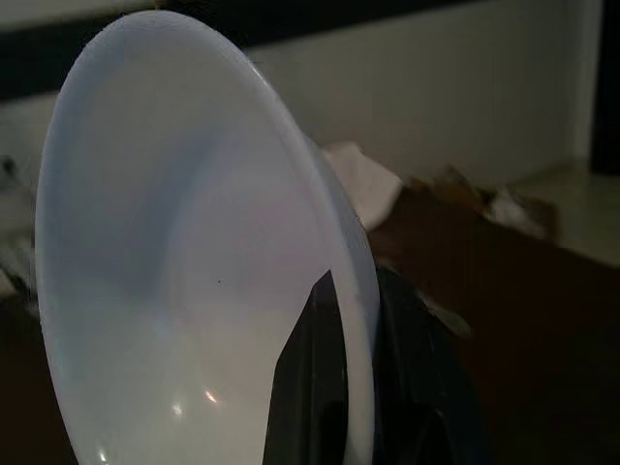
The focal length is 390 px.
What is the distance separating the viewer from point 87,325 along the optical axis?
156 mm

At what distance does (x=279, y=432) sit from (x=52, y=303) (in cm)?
13.3

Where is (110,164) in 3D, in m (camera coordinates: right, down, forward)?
(-0.070, -0.022, 0.139)

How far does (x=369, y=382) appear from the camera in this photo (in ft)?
0.213

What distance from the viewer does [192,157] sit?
133 mm

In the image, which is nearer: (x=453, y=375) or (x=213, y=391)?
(x=453, y=375)

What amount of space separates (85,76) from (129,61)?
0.66 inches

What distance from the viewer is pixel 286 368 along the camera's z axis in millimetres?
70

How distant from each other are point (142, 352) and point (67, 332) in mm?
30

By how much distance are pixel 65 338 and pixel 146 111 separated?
0.096 m

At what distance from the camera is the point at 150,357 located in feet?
0.517

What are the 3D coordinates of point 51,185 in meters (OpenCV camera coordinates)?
(-0.091, -0.014, 0.139)

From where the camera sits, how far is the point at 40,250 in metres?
0.149

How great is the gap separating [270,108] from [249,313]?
0.088m

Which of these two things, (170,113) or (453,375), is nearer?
(453,375)

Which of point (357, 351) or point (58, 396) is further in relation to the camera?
point (58, 396)

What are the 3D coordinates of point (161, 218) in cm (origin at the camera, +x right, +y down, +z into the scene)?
(-5.7, -0.3, 15.0)

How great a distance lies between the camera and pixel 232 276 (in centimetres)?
13.9

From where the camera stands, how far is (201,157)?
0.432 ft

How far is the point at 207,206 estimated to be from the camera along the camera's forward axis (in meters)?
0.139

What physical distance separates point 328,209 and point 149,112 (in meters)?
0.085
